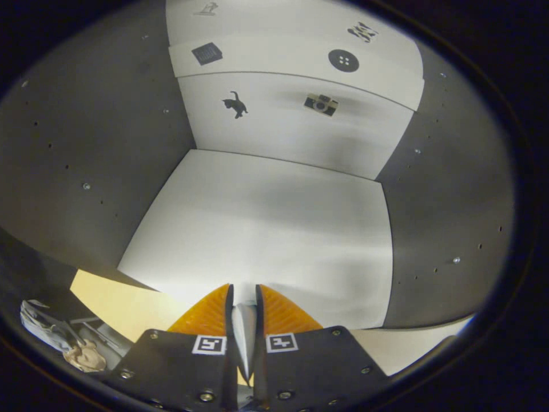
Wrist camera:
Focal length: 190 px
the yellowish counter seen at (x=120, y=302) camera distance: 34.3 centimetres
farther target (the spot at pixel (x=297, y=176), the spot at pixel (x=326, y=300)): the spot at pixel (x=297, y=176)
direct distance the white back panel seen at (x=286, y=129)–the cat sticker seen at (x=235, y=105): 8.8 centimetres
